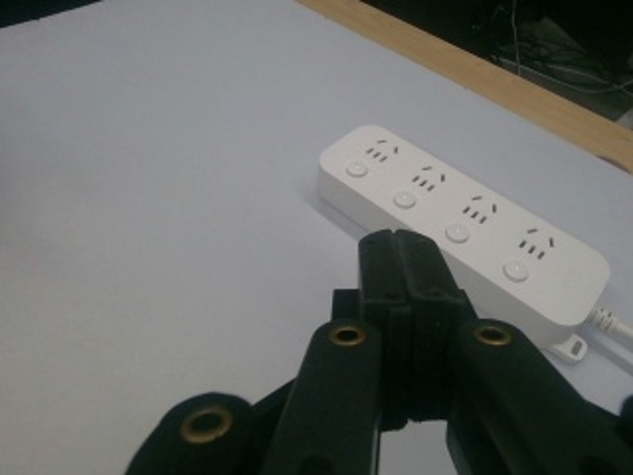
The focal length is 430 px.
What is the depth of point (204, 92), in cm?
40.3
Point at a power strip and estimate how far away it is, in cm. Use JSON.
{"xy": [533, 276], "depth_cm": 25.4}
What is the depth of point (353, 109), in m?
0.398
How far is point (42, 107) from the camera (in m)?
0.373
